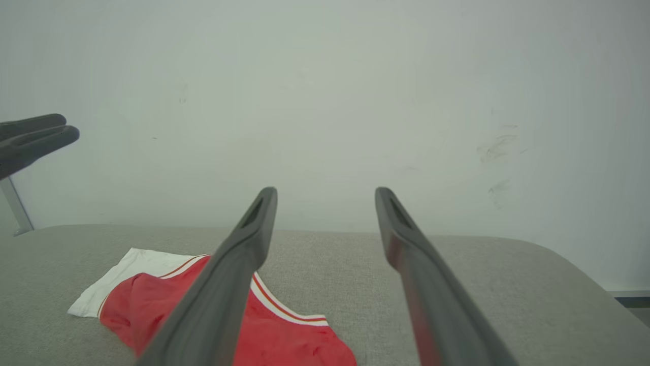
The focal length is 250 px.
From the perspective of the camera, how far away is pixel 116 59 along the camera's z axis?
1.961 feet

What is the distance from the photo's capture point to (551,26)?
0.466m

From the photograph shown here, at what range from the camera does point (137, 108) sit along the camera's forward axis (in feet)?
2.074

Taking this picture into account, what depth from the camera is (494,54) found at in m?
0.497

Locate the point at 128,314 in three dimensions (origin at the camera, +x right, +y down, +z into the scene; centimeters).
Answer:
(-20.8, 14.4, 25.4)

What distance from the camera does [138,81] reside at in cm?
61.0

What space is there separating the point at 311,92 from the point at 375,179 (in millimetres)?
259

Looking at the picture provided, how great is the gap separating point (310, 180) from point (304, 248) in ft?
0.821

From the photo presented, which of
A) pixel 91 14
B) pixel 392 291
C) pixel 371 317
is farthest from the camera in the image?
pixel 91 14

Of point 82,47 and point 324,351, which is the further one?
point 82,47

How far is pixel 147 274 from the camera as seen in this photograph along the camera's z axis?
28.5 centimetres

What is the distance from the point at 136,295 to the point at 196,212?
49.5 centimetres

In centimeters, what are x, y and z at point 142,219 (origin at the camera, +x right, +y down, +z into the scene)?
(-55.2, 12.0, 74.4)

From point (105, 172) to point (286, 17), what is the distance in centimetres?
67.5

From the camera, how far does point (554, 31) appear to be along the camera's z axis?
468 mm

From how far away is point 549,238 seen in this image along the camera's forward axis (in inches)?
23.97

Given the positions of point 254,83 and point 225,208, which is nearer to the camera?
point 254,83

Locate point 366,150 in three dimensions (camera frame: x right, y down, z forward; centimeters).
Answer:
(10.5, -7.1, 59.5)

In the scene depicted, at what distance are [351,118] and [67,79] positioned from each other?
767 mm

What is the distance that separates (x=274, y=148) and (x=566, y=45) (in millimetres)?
665

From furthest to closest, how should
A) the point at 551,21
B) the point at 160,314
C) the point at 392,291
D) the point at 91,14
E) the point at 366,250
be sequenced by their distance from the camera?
the point at 91,14 > the point at 551,21 > the point at 366,250 > the point at 392,291 > the point at 160,314

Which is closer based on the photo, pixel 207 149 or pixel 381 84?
pixel 381 84

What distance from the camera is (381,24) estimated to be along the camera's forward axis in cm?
50.9
